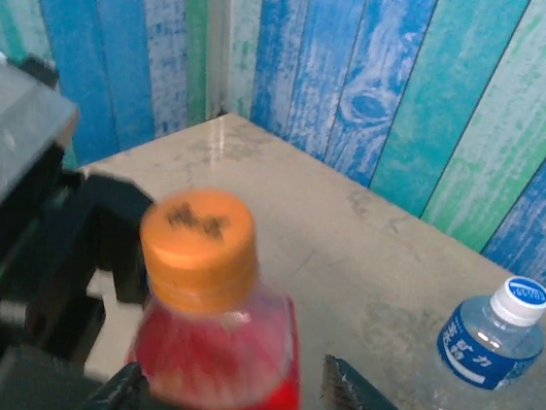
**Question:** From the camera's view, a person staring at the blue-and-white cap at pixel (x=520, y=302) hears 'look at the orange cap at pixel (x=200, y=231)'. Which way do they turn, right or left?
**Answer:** left

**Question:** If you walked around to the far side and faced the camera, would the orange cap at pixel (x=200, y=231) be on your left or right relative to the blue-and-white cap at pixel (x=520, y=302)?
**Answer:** right

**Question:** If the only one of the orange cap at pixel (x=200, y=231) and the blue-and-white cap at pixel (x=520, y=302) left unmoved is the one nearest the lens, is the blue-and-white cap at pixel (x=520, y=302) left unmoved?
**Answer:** no

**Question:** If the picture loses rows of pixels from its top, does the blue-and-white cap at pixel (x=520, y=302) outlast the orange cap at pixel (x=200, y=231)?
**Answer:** yes

